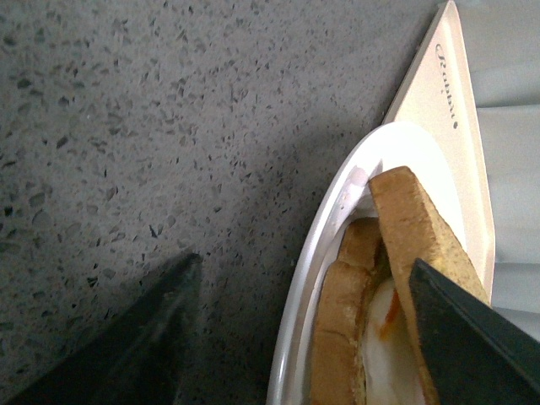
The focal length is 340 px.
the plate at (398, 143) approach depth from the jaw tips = 6.3 cm
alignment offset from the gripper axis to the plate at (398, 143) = right: 4.6 cm; up: 1.7 cm
